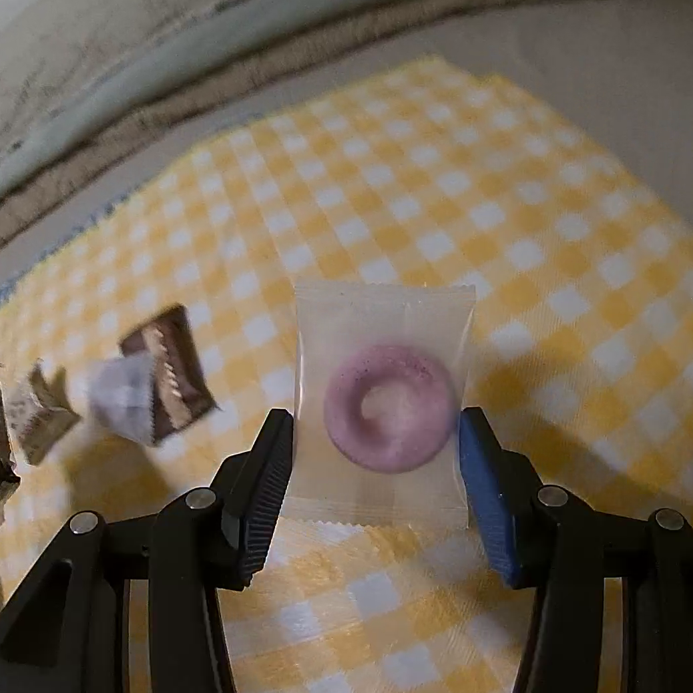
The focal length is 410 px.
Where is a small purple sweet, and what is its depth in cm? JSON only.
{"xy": [390, 403], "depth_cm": 11.9}
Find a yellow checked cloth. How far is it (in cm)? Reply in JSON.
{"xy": [646, 385], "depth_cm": 16.9}
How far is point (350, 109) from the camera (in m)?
0.336
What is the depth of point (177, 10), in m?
0.423
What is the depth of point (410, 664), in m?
0.128
